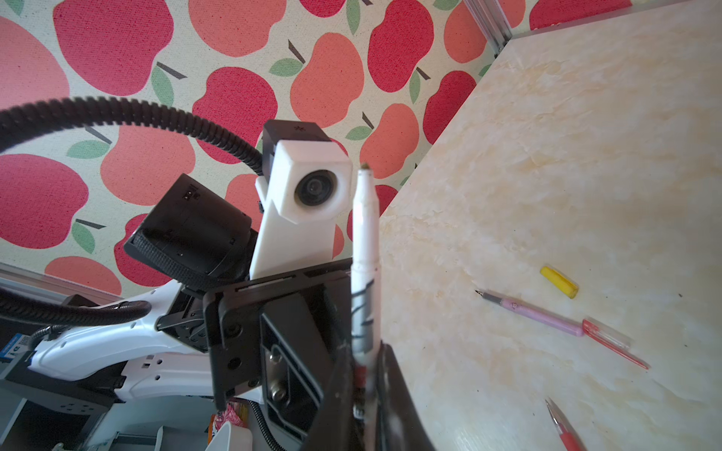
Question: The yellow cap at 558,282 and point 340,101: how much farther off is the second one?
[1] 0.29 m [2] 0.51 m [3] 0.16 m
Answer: 1

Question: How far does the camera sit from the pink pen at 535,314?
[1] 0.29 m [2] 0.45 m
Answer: 1

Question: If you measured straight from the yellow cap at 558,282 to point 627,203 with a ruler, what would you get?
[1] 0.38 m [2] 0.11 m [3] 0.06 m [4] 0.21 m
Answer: 2

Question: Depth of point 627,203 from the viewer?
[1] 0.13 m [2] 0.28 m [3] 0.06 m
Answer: 2

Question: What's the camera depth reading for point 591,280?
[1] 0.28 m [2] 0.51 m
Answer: 1

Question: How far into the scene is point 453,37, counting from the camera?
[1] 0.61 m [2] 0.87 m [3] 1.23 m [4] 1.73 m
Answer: 1

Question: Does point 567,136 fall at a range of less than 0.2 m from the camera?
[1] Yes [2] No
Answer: 2

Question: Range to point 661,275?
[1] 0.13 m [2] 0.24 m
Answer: 2

